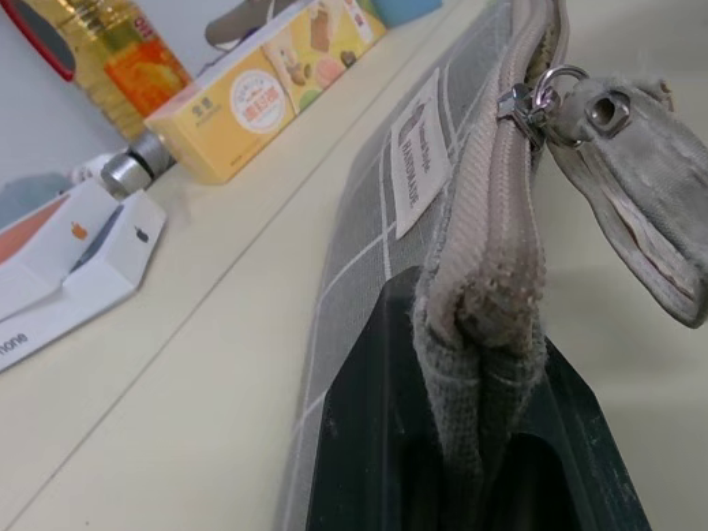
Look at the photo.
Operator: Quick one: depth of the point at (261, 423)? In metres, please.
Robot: 0.18 metres
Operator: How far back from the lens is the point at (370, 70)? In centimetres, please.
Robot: 43 centimetres
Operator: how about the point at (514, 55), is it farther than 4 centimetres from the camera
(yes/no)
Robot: yes
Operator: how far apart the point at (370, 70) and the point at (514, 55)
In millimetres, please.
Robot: 363 millimetres
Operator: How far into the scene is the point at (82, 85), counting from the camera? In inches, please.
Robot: 22 inches
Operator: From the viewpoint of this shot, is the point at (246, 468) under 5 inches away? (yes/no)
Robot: no
